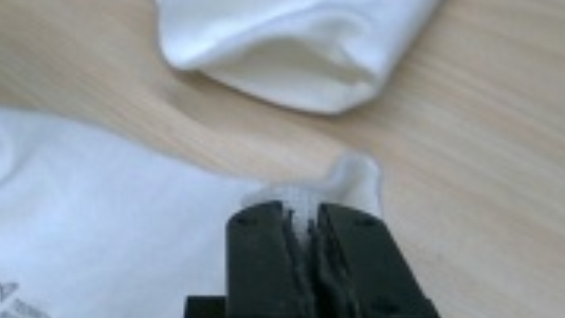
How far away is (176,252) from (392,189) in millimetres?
65

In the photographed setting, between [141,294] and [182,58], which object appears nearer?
[141,294]

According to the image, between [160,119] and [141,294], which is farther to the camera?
[160,119]

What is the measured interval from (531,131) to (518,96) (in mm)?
15

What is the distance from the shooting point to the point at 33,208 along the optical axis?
19.6 centimetres

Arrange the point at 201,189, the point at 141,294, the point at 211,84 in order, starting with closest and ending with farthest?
the point at 141,294, the point at 201,189, the point at 211,84

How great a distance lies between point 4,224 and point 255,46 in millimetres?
90

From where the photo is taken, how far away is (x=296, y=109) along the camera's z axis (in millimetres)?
222

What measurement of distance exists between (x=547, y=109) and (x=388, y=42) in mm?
56

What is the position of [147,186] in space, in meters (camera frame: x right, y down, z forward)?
(-0.040, 0.008, 0.202)

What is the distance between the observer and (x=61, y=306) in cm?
17.7

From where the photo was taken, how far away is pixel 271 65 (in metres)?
0.213

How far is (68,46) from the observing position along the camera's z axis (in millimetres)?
242

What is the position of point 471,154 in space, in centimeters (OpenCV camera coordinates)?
(5.6, -0.1, 21.0)

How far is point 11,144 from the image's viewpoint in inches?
8.22

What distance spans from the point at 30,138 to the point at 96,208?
0.035 meters

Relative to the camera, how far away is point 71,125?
8.48 inches

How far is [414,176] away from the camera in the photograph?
0.205 meters

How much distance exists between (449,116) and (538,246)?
0.050 m

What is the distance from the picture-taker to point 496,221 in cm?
19.5

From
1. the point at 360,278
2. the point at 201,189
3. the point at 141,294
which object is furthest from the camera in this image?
the point at 201,189

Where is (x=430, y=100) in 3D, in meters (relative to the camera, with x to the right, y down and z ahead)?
(0.046, -0.018, 0.223)

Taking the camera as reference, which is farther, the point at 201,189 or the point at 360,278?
the point at 201,189
